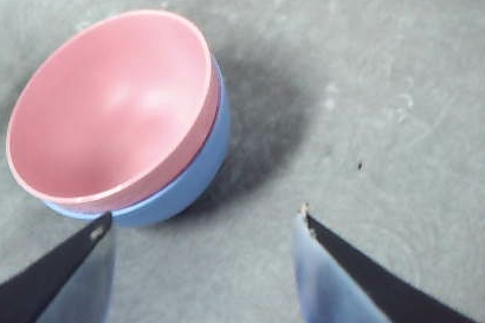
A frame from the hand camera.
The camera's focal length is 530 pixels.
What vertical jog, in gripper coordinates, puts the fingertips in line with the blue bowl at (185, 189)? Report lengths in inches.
down: 3
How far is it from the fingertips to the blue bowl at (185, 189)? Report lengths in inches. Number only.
7
